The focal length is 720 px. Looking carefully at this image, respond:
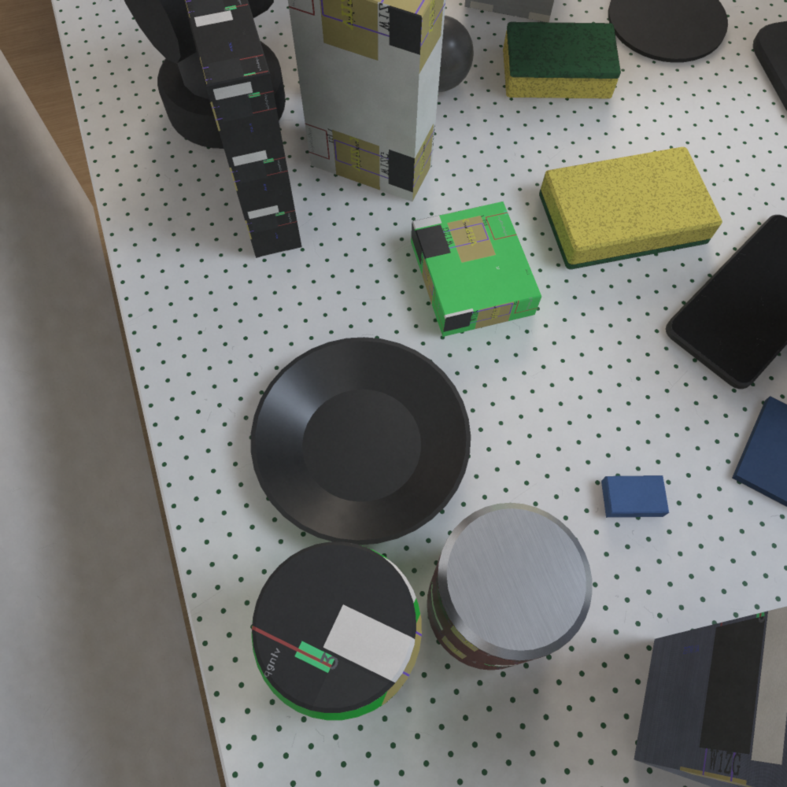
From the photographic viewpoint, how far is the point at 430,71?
18.50 inches

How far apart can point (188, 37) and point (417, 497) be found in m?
0.34

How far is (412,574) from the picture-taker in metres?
0.45

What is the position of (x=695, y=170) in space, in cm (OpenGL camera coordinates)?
(22.7, 16.8, -54.5)

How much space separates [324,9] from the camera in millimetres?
435

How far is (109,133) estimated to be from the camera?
1.930 ft

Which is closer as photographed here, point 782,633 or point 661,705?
point 782,633

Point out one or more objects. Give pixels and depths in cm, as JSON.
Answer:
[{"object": "can", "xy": [508, 587], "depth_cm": 34.1}, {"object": "plate", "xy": [360, 441], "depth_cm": 48.2}]

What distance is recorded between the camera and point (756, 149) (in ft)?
1.93

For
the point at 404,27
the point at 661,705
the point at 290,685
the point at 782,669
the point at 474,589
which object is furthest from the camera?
the point at 404,27

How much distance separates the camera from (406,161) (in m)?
0.53

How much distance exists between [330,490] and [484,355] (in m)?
0.14

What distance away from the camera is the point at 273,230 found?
51.8 centimetres

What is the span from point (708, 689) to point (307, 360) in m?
0.30

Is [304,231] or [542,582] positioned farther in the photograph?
[304,231]

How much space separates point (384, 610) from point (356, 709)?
0.153 feet

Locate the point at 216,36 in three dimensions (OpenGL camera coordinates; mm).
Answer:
(-99, 199, -405)

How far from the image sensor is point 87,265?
43.90 inches
